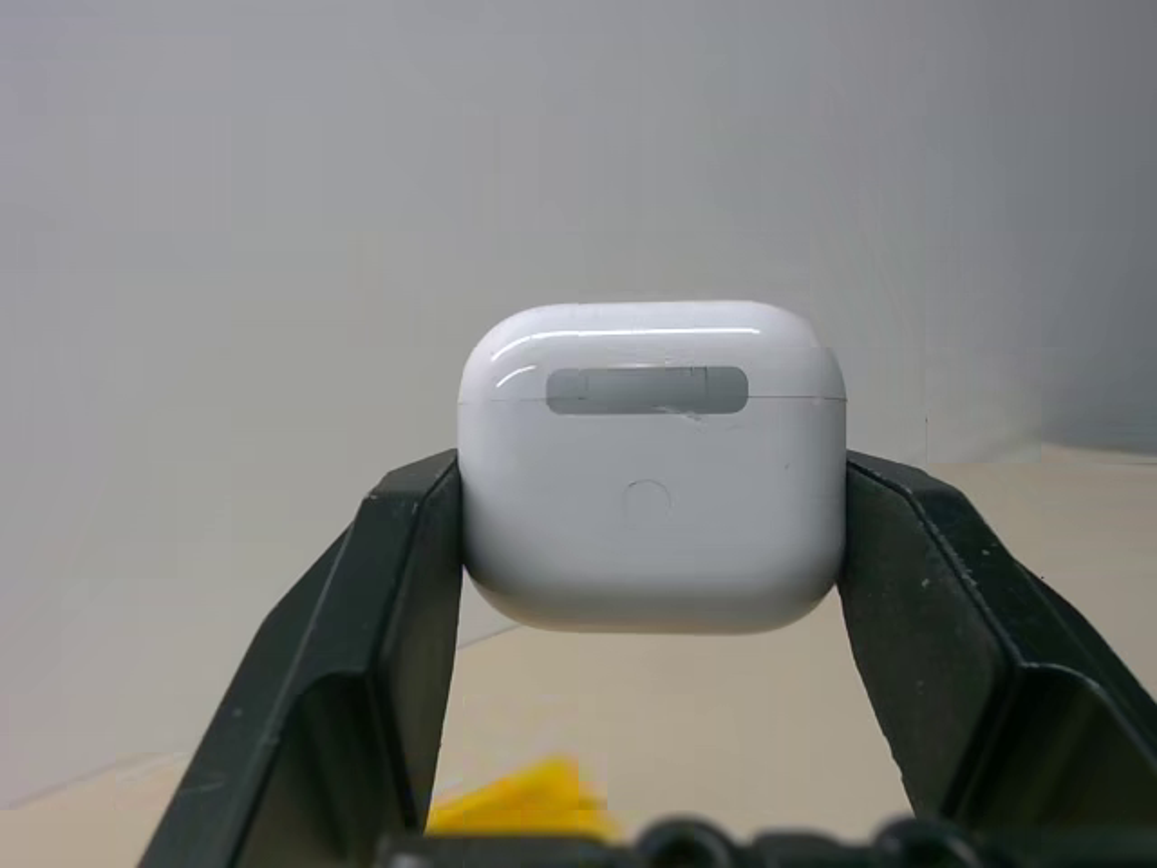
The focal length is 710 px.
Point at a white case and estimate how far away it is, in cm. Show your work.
Location: (653, 489)
Opposite edges: (461, 467), (843, 467)
Apparent size = 843 − 461 = 382 px
True size ≈ 4.7 cm
Distance from the camera = focal length × true size / apparent size = 710 × 4.7 / 382 = 8.7 cm
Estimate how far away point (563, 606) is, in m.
0.089
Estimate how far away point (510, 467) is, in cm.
8.8
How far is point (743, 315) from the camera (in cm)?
8.7
